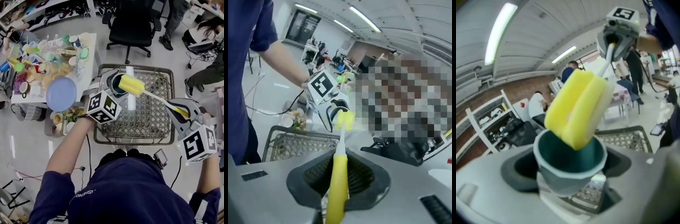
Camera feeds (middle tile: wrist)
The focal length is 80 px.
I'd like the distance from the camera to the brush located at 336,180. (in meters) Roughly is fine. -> 0.07 m
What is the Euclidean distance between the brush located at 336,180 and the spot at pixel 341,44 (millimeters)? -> 6693 mm
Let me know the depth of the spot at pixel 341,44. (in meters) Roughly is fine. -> 4.71 m
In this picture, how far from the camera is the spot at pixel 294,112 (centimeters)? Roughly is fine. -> 117 cm
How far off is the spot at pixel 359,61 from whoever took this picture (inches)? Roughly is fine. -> 158 in
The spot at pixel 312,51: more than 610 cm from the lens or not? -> no
